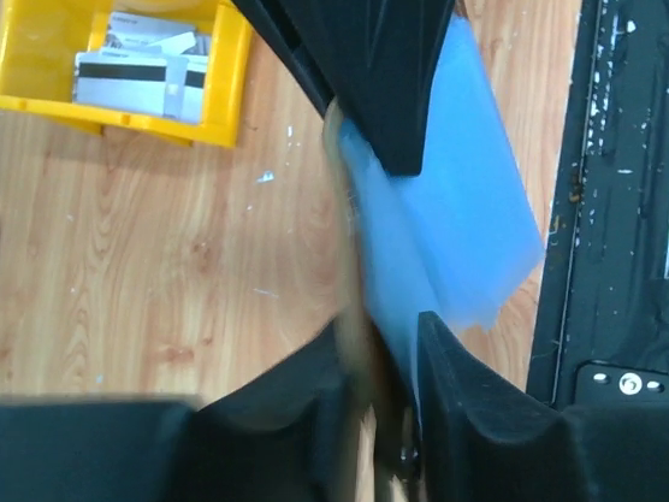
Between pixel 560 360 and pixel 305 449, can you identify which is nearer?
pixel 305 449

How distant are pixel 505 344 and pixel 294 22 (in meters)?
0.302

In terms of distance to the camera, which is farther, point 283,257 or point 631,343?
point 283,257

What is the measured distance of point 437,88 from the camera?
6.39 inches

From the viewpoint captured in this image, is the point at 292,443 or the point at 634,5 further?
the point at 634,5

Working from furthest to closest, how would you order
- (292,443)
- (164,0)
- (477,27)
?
(164,0)
(477,27)
(292,443)

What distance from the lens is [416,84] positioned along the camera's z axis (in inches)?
5.83

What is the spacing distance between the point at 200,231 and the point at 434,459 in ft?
1.237

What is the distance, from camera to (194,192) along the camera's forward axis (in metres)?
0.451

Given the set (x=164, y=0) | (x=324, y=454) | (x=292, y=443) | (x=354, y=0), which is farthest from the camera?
(x=164, y=0)

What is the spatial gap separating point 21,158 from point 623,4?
1.722ft

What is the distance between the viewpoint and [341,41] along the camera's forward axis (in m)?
0.131

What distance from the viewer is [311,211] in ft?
1.374

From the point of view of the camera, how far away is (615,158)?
35.1cm

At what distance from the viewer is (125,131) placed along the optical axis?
47.3 centimetres

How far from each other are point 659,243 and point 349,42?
1.010 ft

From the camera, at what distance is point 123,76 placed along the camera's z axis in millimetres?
453

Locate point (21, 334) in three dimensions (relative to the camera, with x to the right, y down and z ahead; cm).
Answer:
(-28.2, 7.5, 49.9)

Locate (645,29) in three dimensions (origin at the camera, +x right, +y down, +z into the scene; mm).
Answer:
(222, -158, 347)

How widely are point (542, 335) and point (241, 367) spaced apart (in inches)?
9.39

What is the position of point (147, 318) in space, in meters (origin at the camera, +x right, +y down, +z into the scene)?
(-0.158, 0.058, 0.460)

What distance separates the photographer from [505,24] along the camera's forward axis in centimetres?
37.7

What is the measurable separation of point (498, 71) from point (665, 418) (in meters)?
0.388
